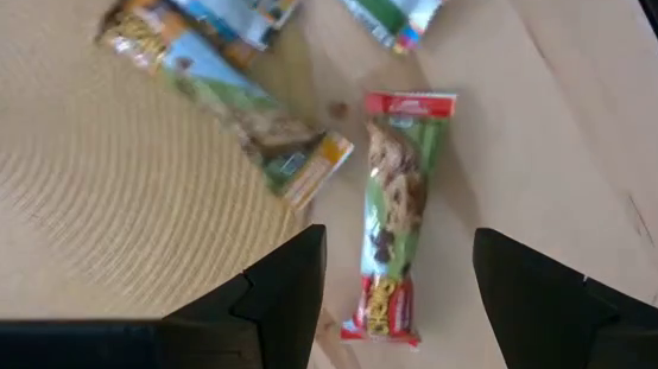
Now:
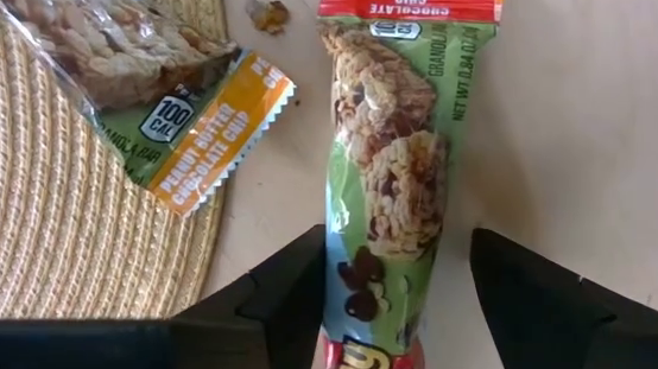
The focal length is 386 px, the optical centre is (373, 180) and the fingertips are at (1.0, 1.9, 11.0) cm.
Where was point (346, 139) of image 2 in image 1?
[376, 174]
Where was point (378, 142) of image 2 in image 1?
[393, 175]
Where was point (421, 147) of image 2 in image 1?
[412, 179]
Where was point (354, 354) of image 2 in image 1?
[377, 280]
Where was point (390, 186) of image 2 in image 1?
[397, 197]
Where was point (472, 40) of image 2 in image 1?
[438, 127]
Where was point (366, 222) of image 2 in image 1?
[385, 215]
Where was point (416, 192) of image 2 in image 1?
[409, 200]
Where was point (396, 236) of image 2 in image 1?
[399, 222]
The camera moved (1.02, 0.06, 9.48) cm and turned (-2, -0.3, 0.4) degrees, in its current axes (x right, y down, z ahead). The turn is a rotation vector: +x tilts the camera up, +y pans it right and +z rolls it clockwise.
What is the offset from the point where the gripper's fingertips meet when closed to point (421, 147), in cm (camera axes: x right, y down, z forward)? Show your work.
In image 1: (412, 179)
Lens distortion: small
Without the rotation = (412, 179) rotated by (2, 0.3, -0.4) degrees = (414, 165)
Parallax in y = 165 - 147 = 18 px
Pixels from centre = 165 - 180 = -15 px
Depth = (focal length * move down - pixels from centre * move ahead) / parallax = (386 * 0.06 - (-15) * 9.48) / 18 = (23.16 - (-142.2)) / 18 = 165.36 / 18 = 9.2 cm
Right of the camera = (x - centre x) * depth / focal length = (421 - 373) * 9.2 / 386 = 1.1 cm
Down from the camera = (y - centre y) * depth / focal length = (147 - 180) * 9.2 / 386 = -0.8 cm
From the fingertips = (right, down, depth) - fingertips = (1.1, -0.8, 9.2) - (1.0, 1.9, 11.0) = (0.1, -2.7, -1.8) cm
If I closed now, would that point be between the fingertips? no
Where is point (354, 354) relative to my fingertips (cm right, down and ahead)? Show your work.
In image 1: (377, 280)
Lens distortion: small
Without the rotation = (377, 280) rotated by (2, 0.3, -0.4) degrees = (380, 266)
Parallax in y = 266 - 354 = -88 px
Pixels from centre = 266 - 180 = 86 px
Depth = (focal length * move down - pixels from centre * move ahead) / parallax = (386 * 0.06 - 86 * 9.48) / (-88) = (23.16 - 815.28) / (-88) = -792.12 / (-88) = 9.0 cm
Right of the camera = (x - centre x) * depth / focal length = (354 - 373) * 9.0 / 386 = -0.4 cm
Down from the camera = (y - centre y) * depth / focal length = (354 - 180) * 9.0 / 386 = 4.1 cm
From the fingertips = (right, down, depth) - fingertips = (-0.4, 4.1, 9.0) - (1.0, 1.9, 11.0) = (-1.4, 2.2, -2.0) cm
If I closed now, would that point be between the fingertips? maybe
